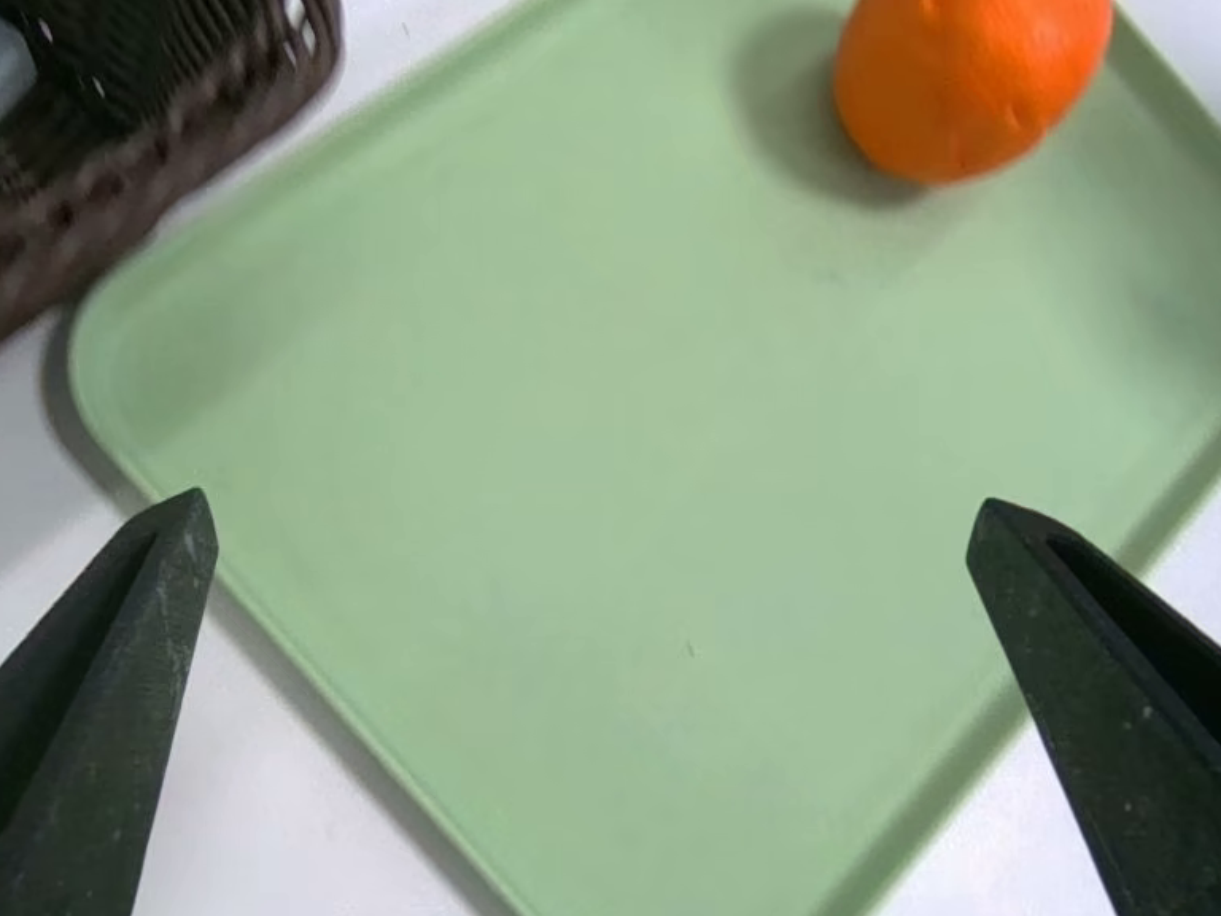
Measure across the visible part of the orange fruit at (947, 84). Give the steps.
Real span ≈ 7.2 cm
Edges: (833, 84), (1086, 84)
Apparent span = 1086 - 833 = 253 px
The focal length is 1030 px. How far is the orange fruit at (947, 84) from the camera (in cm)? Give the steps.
Depth = focal length * real span / apparent span = 1030 * 7.2 / 253 = 29.3 cm
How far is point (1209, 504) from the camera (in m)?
0.362
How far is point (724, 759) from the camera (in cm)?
29.6
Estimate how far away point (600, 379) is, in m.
0.310
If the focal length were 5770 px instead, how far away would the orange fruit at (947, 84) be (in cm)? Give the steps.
Depth = focal length * real span / apparent span = 5770 * 7.2 / 253 = 164.2 cm
